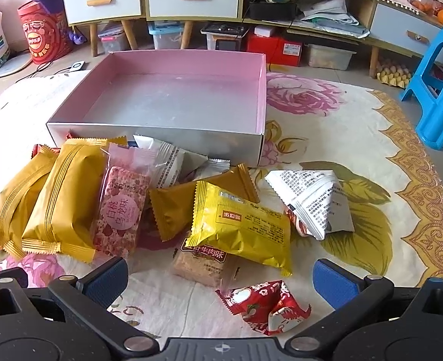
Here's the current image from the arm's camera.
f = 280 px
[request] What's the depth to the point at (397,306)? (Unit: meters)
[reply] 0.074 m.
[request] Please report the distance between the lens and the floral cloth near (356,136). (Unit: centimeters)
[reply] Estimated at 35.6 cm.
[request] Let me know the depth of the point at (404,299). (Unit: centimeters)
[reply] About 7.3 cm from the camera.
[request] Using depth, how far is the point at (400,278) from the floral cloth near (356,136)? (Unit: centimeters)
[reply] roughly 20.4 cm
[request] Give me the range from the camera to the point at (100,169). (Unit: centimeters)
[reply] It's about 22.0 cm away.
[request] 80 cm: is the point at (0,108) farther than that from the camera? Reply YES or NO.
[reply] NO.
